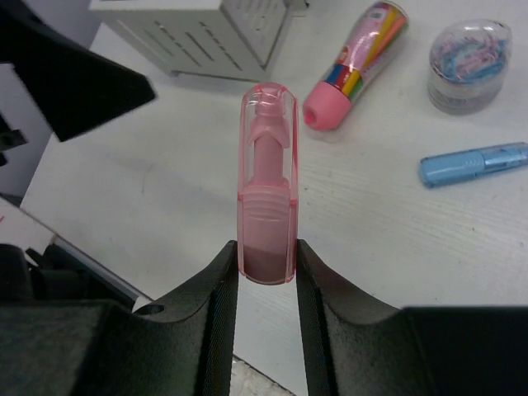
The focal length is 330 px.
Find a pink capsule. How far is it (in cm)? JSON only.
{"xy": [265, 190], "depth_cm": 12.7}
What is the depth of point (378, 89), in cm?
33.1
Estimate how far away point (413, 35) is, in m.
0.33
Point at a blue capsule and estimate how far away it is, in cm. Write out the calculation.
Position in the image: (474, 162)
Edge pixels: (471, 150), (476, 178)
Size in the image = √((476 − 471)² + (178 − 150)²) = 28 px
Physical size ≈ 2.4 cm
Distance from the camera = focal length × physical size / size in the image = 330 × 2.4 / 28 = 28.3 cm
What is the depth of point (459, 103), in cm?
27.7
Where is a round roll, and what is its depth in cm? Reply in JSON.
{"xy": [468, 64], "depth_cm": 25.6}
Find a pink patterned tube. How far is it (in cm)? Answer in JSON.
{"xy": [354, 67], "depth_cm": 30.5}
